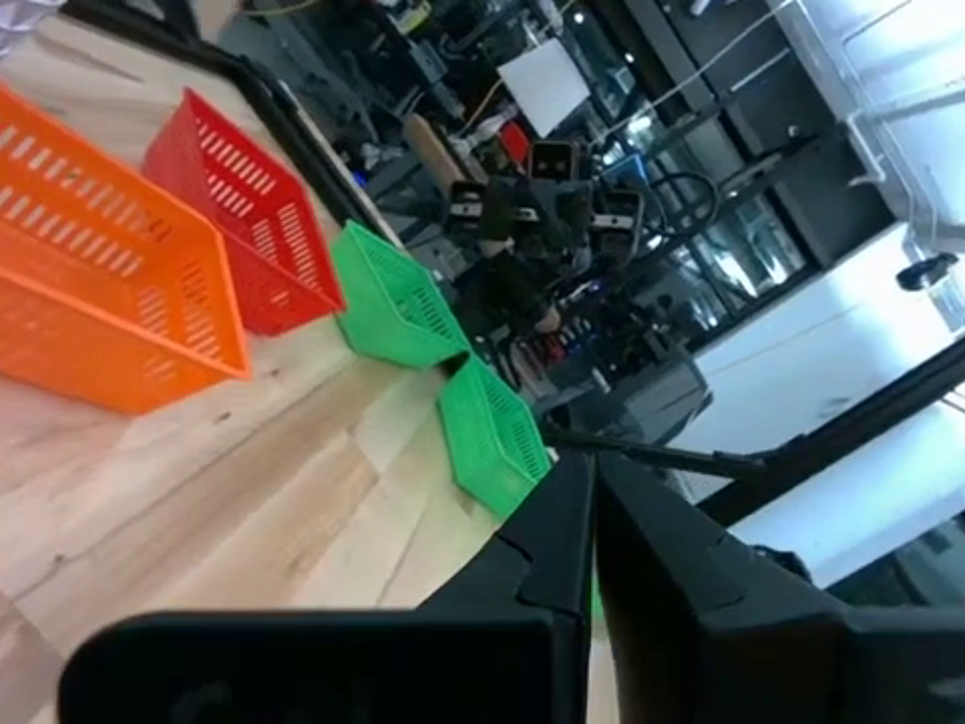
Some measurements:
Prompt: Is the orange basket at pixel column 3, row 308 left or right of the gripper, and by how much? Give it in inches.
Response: 7.6 inches left.

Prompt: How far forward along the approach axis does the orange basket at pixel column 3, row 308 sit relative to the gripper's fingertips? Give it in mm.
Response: 120 millimeters.

